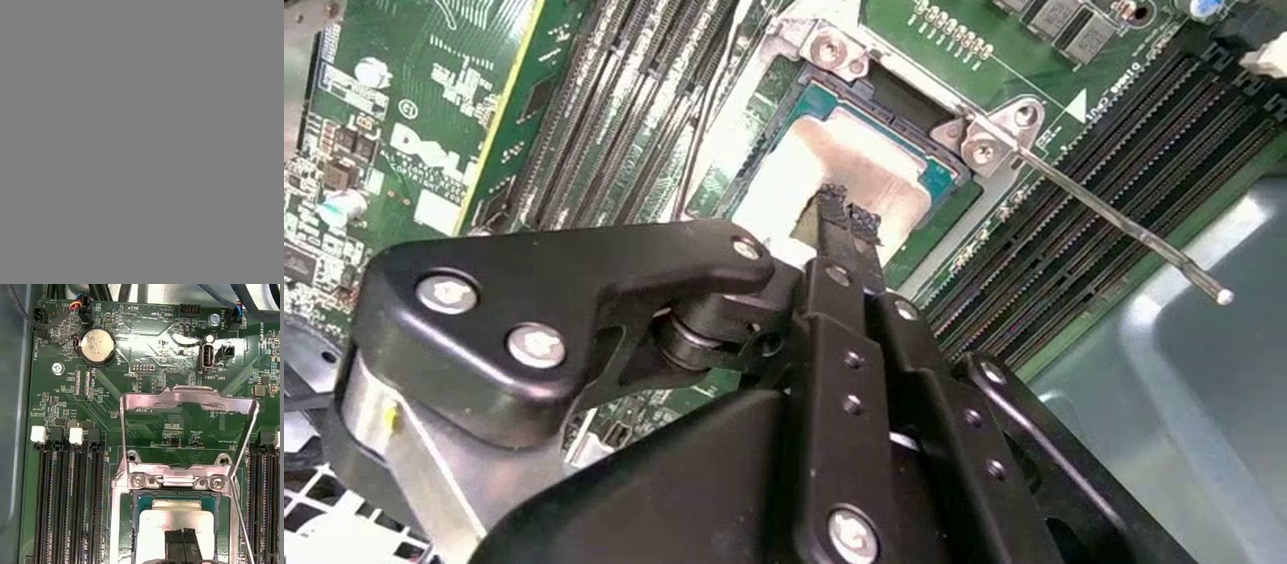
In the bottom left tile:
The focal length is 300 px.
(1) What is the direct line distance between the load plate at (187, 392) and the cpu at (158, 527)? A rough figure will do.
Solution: Around 3 in.
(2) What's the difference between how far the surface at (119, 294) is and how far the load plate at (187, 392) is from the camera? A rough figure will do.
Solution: The surface at (119, 294) is 3 in farther back.
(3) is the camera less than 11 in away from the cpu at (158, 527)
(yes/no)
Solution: Yes
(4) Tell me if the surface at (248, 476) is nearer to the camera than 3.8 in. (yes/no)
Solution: No
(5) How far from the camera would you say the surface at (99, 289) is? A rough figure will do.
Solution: I'd say 8 in.
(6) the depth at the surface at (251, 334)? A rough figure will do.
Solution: The depth is 7 in.
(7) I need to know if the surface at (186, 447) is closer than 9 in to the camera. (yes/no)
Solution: Yes
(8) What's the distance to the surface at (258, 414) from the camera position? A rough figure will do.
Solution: The camera is 7 in from the surface at (258, 414).
